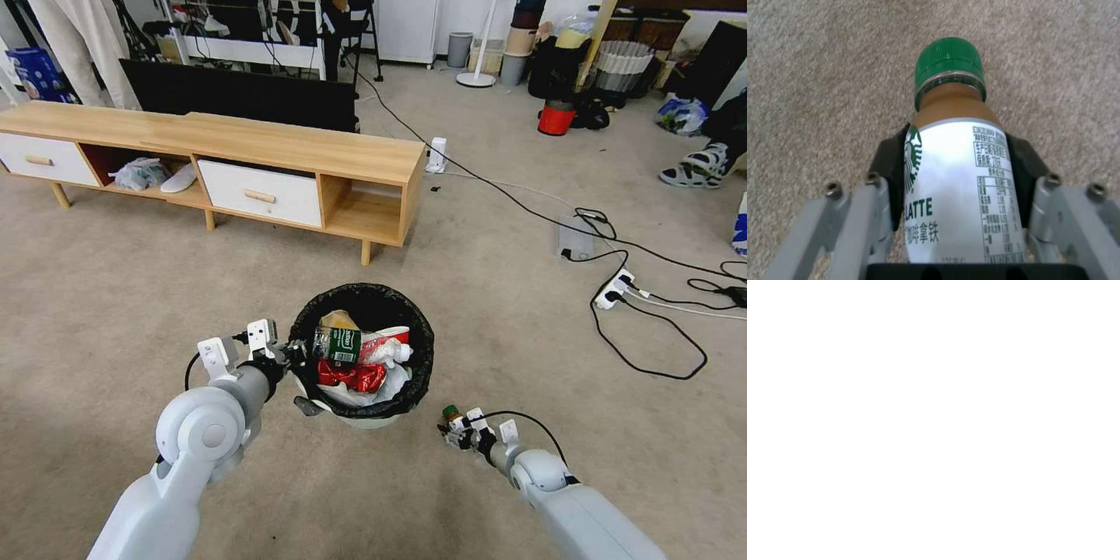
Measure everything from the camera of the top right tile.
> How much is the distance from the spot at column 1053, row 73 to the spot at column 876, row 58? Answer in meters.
It's about 0.129 meters.
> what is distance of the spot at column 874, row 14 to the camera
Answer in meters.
That's 0.153 meters.
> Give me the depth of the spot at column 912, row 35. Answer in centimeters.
About 14.6 centimeters.
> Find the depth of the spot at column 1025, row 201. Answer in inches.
Depth: 3.3 inches.
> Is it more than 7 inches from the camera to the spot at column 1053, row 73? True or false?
false
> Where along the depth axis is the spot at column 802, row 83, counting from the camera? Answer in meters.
Somewhere near 0.140 meters.
